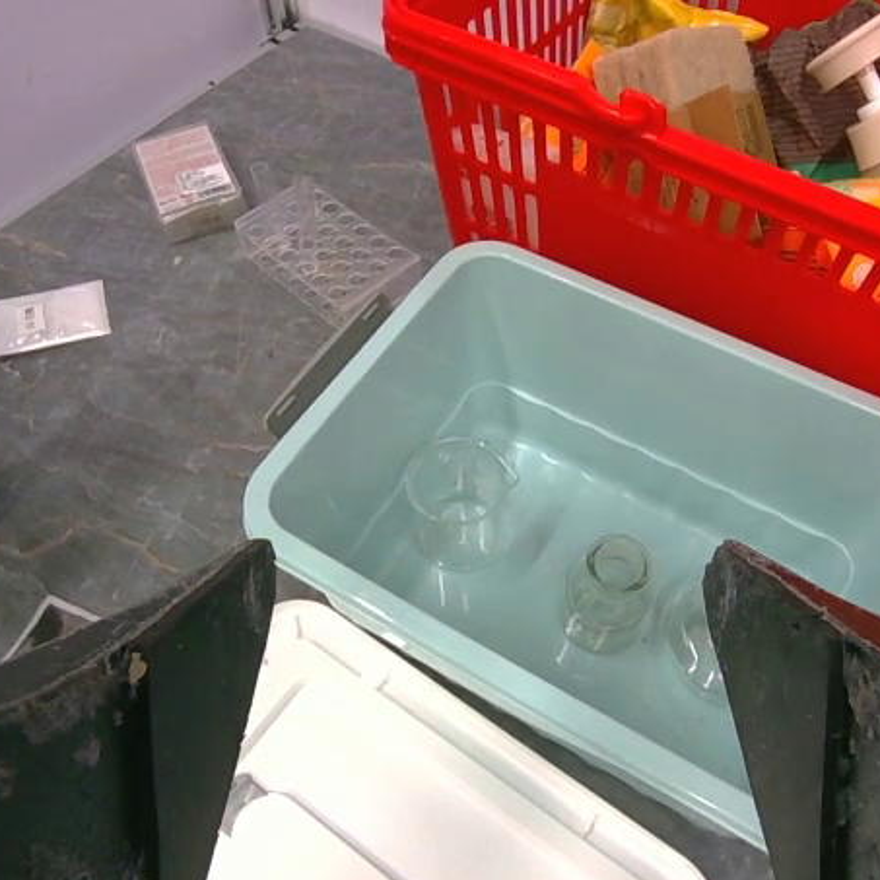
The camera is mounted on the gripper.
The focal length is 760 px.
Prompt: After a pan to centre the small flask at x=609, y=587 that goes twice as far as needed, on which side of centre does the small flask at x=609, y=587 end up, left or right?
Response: left

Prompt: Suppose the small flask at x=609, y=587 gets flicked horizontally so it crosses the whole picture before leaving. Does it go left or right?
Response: left

